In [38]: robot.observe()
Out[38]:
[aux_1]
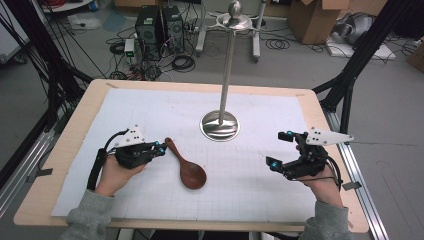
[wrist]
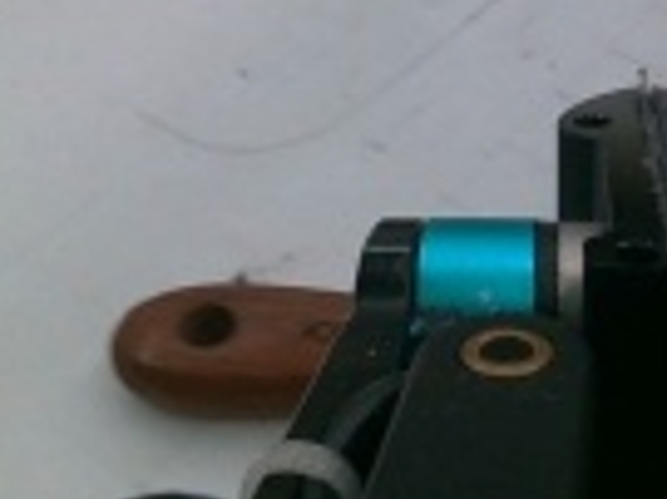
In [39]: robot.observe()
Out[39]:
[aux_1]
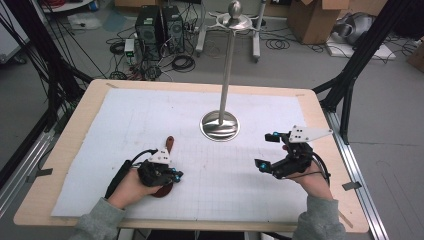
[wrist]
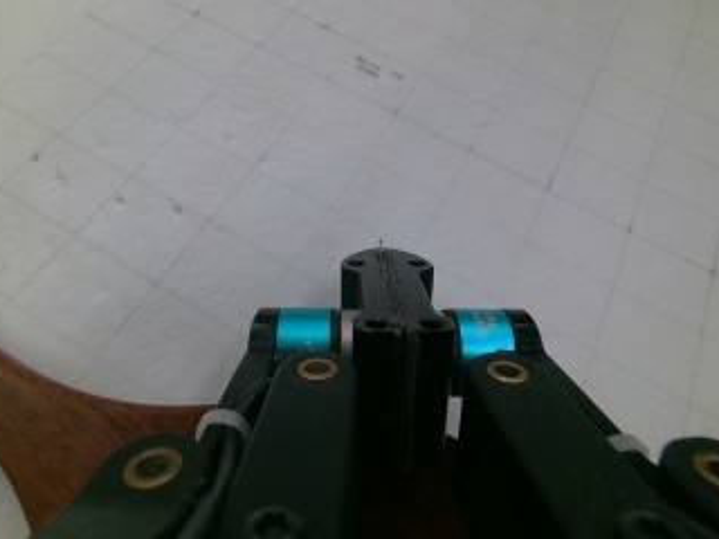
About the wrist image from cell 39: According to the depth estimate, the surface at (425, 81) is 15.1 cm from the camera.
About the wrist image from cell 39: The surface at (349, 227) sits 12.4 cm from the camera.
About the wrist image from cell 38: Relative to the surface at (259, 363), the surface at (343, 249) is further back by 2.9 cm.
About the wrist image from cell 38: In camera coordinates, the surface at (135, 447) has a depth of 19.7 cm.
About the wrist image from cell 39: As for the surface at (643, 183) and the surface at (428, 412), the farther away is the surface at (643, 183).
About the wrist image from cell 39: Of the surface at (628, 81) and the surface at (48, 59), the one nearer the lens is the surface at (48, 59).
